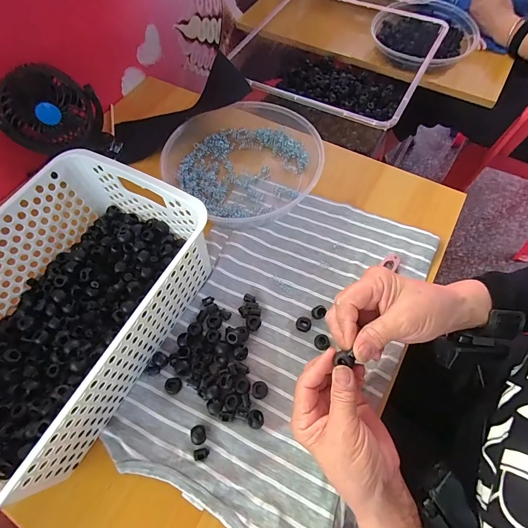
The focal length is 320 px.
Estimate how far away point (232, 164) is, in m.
0.46
